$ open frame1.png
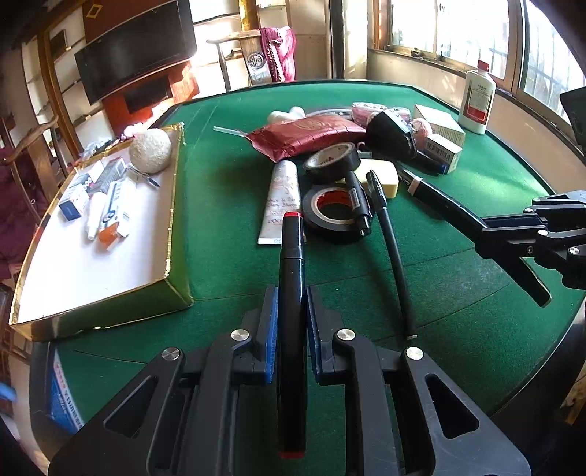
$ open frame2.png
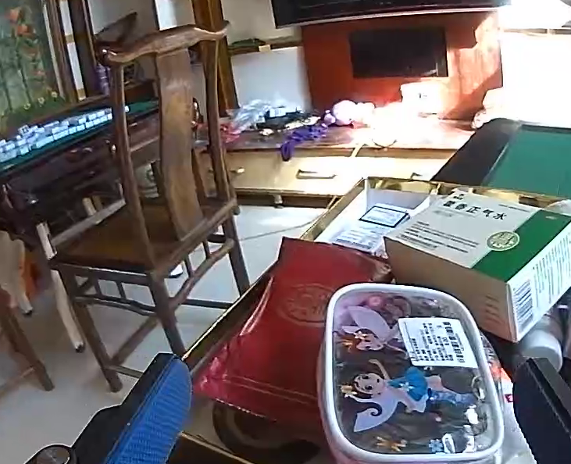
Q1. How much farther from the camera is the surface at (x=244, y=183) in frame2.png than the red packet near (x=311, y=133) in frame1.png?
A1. 2372 mm

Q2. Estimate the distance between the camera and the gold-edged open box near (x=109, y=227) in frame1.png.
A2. ~178 mm

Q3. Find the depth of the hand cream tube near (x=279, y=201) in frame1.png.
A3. ~189 mm

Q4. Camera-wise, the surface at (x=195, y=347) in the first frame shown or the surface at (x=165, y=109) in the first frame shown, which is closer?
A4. the surface at (x=195, y=347) in the first frame shown

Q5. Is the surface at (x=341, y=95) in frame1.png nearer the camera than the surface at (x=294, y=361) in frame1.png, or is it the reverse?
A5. the surface at (x=294, y=361) in frame1.png

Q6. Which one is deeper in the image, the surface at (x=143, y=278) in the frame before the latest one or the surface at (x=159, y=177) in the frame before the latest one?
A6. the surface at (x=159, y=177) in the frame before the latest one

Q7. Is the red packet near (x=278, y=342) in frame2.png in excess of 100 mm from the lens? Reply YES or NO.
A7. YES

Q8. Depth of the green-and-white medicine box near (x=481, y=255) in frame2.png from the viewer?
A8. ~229 mm

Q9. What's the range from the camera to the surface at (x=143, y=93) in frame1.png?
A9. ~1525 mm

